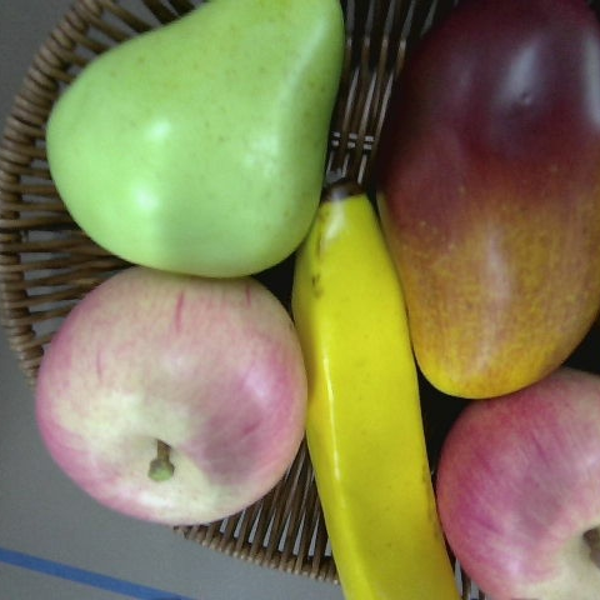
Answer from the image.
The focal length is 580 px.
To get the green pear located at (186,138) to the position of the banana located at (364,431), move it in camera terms 2 in right, 3 in down and 1 in forward.
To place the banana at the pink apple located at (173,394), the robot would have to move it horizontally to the left in the image.
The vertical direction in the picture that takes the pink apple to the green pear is up.
